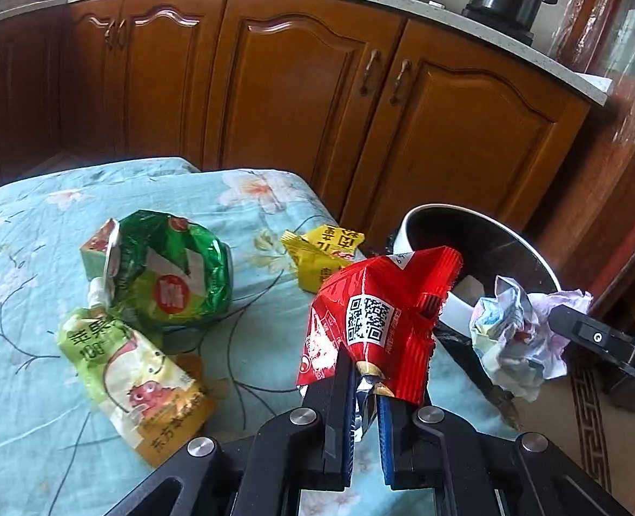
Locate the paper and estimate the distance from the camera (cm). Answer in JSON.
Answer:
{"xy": [516, 338], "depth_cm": 17.2}

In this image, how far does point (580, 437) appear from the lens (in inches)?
30.58

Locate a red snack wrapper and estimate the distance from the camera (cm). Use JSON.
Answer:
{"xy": [381, 322], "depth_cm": 10.0}

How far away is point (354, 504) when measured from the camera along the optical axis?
6.05 inches

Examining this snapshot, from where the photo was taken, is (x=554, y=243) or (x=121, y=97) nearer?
(x=554, y=243)

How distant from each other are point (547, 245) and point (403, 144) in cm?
46.6

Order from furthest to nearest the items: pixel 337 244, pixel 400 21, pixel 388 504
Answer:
1. pixel 400 21
2. pixel 337 244
3. pixel 388 504

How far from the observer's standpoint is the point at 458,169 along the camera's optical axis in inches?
27.77

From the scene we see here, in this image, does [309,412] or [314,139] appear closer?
[309,412]

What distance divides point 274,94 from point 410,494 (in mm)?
804

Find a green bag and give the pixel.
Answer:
(170, 274)

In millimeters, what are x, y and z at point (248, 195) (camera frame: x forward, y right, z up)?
(370, -78, 69)

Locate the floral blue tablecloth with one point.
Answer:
(8, 328)

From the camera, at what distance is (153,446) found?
0.455 feet

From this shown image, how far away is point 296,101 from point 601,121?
774 millimetres

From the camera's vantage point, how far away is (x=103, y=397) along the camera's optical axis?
0.479ft

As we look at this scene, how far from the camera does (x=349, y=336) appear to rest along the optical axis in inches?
3.92

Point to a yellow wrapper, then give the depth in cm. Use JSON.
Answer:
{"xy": [327, 258], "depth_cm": 27.8}

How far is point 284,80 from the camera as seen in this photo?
714mm

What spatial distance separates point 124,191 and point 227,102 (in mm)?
555

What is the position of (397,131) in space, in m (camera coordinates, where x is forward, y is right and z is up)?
(0.704, 0.172, 0.283)

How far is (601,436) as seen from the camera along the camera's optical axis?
2.539 ft

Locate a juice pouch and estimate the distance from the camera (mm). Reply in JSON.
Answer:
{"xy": [138, 382], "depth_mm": 155}
